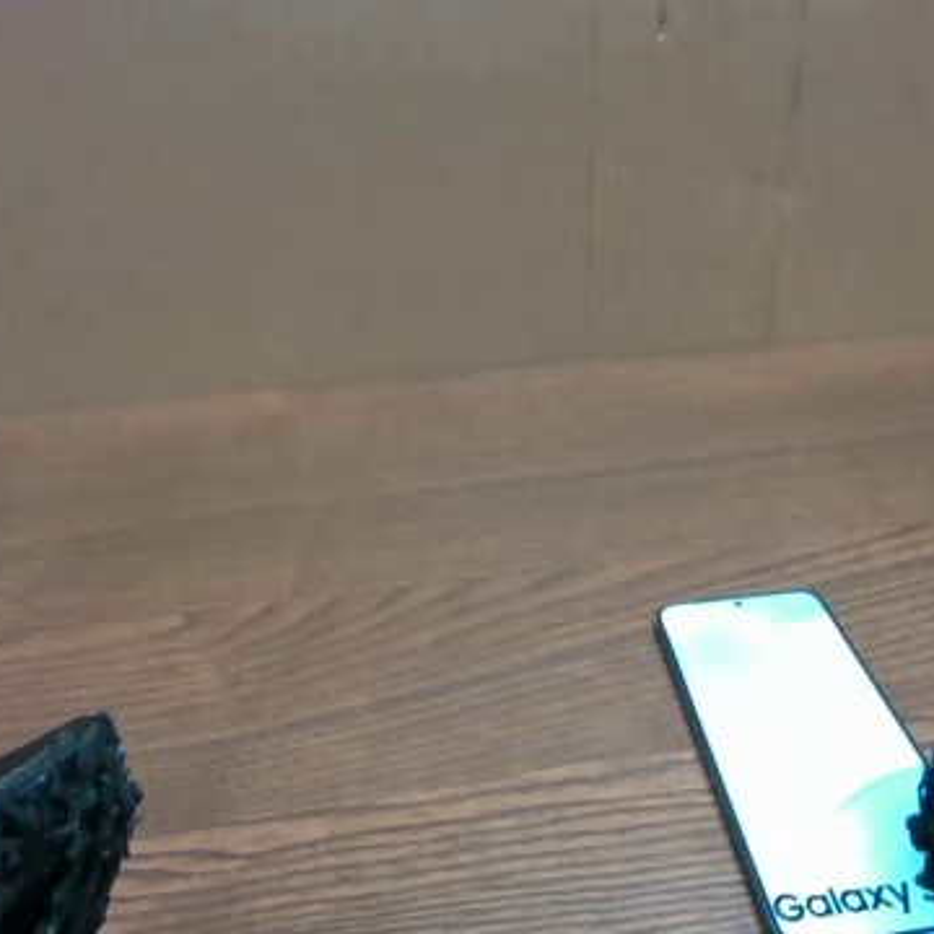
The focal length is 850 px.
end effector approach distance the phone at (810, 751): 15.6 cm
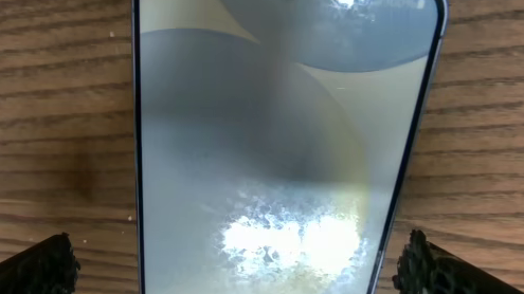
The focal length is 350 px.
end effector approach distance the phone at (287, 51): 1.7 cm
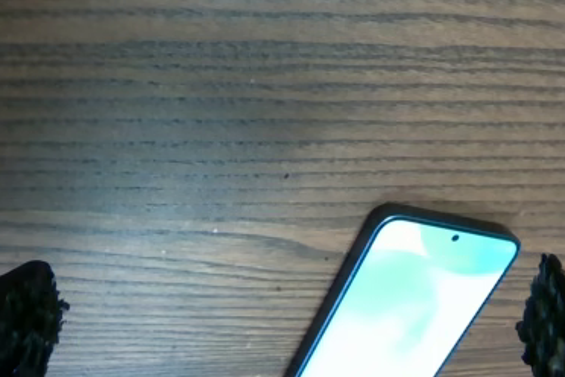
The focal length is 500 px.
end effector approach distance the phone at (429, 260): 8.6 cm
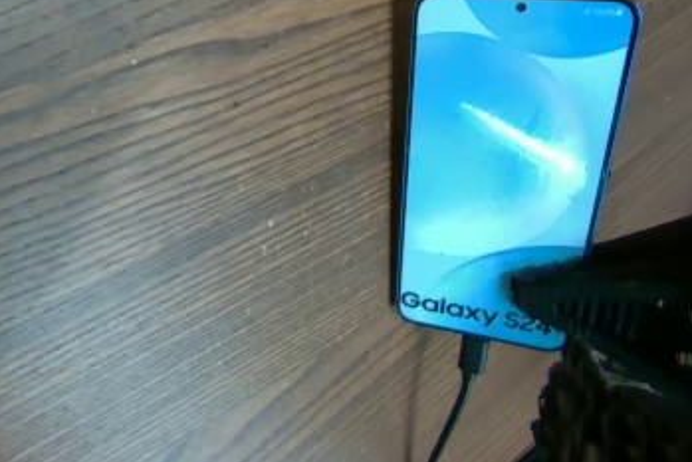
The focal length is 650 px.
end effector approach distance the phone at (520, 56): 15.4 cm
